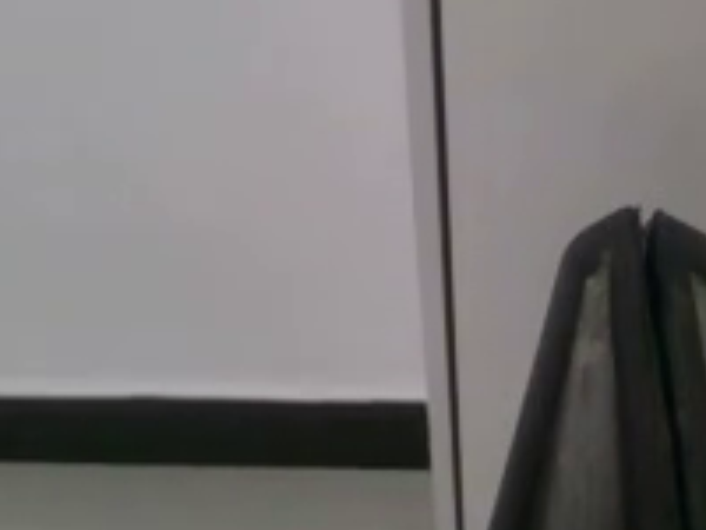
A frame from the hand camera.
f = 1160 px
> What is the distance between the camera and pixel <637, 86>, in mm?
410 millimetres
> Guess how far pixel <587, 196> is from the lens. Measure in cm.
44.2 centimetres
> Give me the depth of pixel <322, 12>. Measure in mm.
740 millimetres
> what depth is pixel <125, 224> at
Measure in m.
0.872 metres
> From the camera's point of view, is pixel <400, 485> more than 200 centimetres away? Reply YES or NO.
NO
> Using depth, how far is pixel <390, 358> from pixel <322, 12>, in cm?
29.6 centimetres
